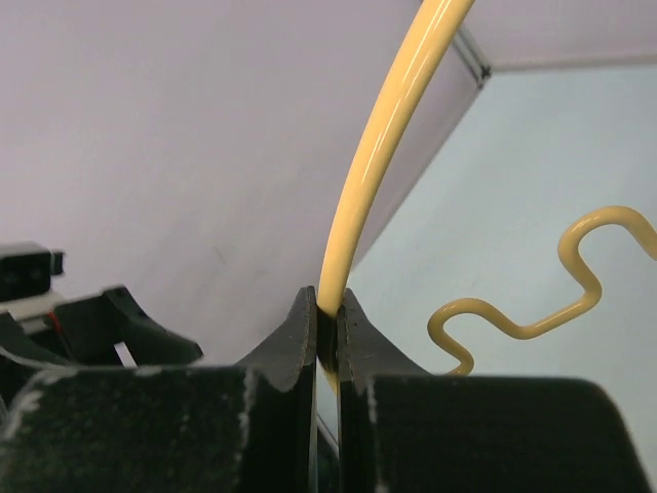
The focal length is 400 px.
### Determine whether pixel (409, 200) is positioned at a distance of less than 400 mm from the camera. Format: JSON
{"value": false}

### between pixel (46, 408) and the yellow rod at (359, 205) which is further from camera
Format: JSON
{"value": "yellow rod at (359, 205)"}

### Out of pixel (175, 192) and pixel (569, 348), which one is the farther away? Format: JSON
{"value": "pixel (175, 192)"}

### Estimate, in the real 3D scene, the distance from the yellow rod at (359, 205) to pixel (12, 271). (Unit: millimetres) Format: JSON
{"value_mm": 345}

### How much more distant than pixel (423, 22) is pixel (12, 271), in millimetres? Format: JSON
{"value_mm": 242}

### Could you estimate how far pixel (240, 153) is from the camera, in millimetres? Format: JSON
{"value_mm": 681}

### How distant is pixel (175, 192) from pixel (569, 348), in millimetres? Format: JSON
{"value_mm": 601}

